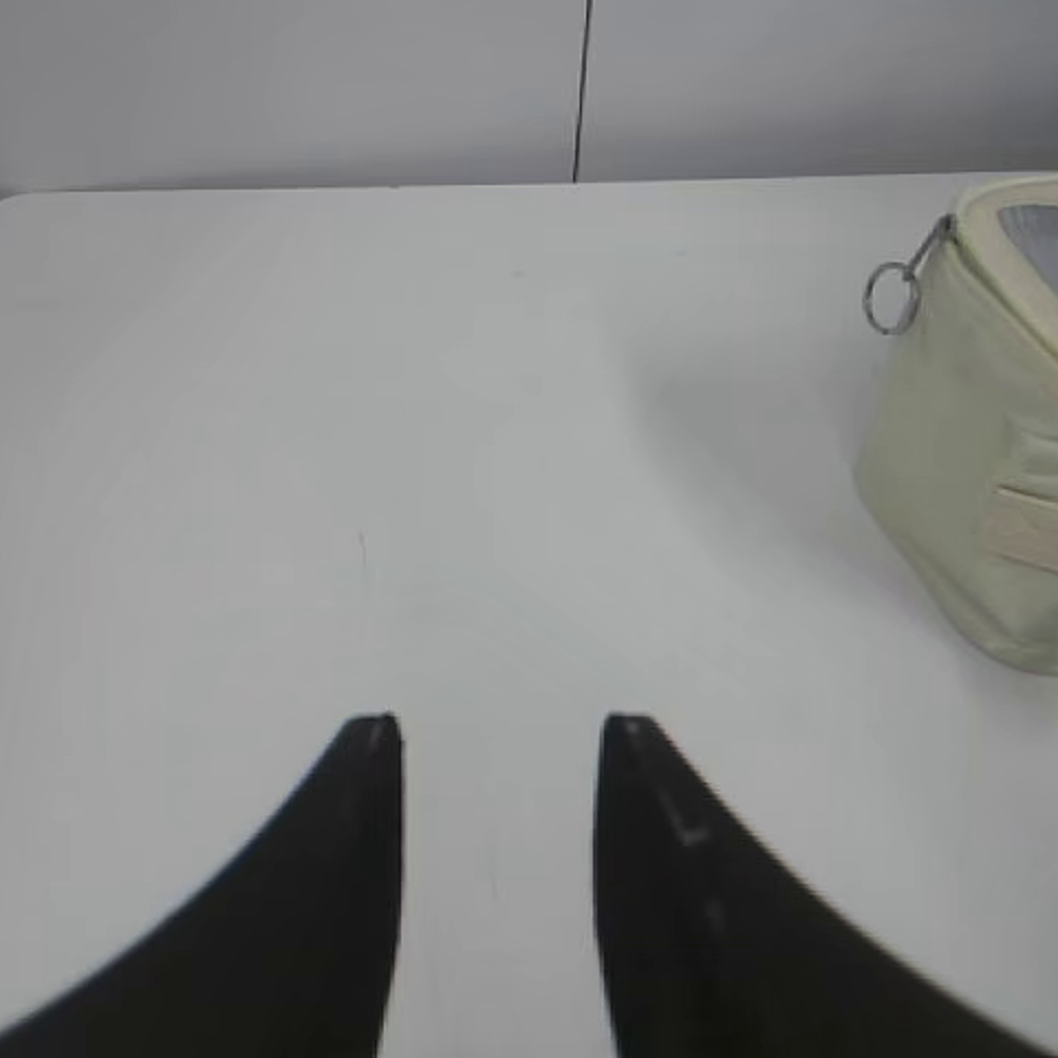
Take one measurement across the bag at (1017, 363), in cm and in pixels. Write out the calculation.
True size ≈ 19.4 cm
Endpoints: (1017, 179), (1017, 668)
Size in the image = 668 - 179 = 489 px
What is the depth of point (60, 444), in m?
0.529
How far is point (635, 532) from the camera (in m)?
0.495
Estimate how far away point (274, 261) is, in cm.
64.4
